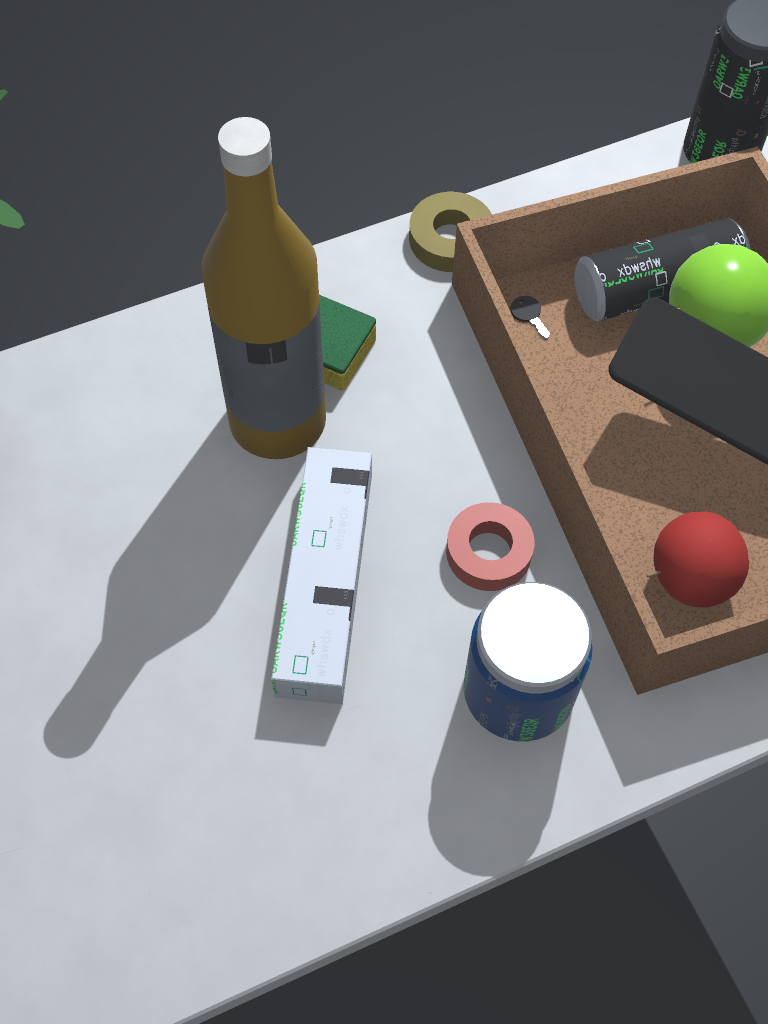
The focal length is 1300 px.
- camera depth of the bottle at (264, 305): 83.0 centimetres.
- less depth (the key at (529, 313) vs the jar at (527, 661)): The jar.
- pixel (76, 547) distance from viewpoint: 95.9 centimetres.
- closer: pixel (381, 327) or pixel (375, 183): Pixel (381, 327).
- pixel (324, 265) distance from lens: 108.6 centimetres.
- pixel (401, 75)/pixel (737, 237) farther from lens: Pixel (401, 75).
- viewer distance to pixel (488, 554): 95.9 centimetres.
